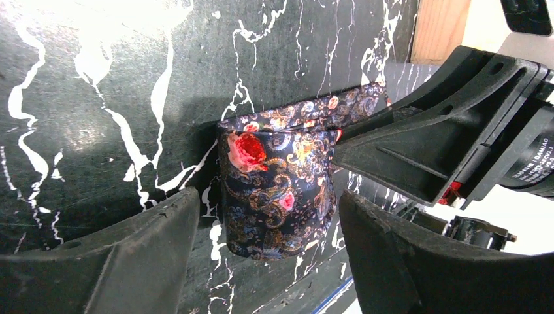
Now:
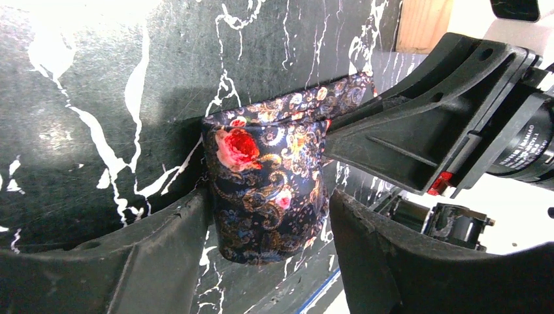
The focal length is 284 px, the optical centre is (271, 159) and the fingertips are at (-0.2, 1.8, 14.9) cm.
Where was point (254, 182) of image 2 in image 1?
[260, 182]
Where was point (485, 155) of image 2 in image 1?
[496, 167]
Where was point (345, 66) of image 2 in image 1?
[358, 76]
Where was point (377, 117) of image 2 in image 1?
[387, 128]
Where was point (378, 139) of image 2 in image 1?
[388, 150]
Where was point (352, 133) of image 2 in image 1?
[362, 143]
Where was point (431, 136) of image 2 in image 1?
[442, 148]
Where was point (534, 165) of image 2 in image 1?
[549, 179]
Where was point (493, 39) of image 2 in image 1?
[505, 53]
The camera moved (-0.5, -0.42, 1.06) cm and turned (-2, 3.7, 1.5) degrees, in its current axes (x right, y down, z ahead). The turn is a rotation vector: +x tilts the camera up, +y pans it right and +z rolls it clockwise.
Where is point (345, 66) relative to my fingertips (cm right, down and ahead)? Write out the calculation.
In image 1: (358, 76)
Lens distortion: small
Without the rotation = (358, 76) rotated by (2, -3.7, -1.5) degrees = (337, 65)
Parallax in x = 337 − 345 = -8 px, too small to triangulate
Estimated depth ≈ 23.8 cm
Right of the camera = (x − centre x) × depth / focal length = (345 − 271) × 23.8 / 284 = 6.2 cm
Down from the camera = (y − centre y) × depth / focal length = (66 − 159) × 23.8 / 284 = -7.8 cm
Offset = (right, down, depth) − fingertips = (6.2, -7.8, 23.8) − (-0.2, 1.8, 14.9) = (6.4, -9.6, 8.9) cm
Between the fingers? no
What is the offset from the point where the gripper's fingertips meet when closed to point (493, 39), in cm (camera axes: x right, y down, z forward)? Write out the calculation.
In image 1: (505, 53)
Lens distortion: small
Without the rotation = (505, 53) rotated by (2, -3.7, -1.5) degrees = (476, 41)
Parallax in x = 476 − 493 = -17 px
Pixels from centre = 476 − 271 = 205 px
Depth = (focal length × move right − pixels from centre × move ahead) / parallax = (284 × (-0.5) − 205 × 1.06) / (-17) = (-142 − 217.3) / (-17) = -359.3 / (-17) = 21.1 cm
Right of the camera ≈ 16.8 cm
Down from the camera ≈ -9.1 cm
Offset = (right, down, depth) − fingertips = (16.8, -9.1, 21.1) − (-0.2, 1.8, 14.9) = (17.0, -10.9, 6.2) cm
Between the fingers? no
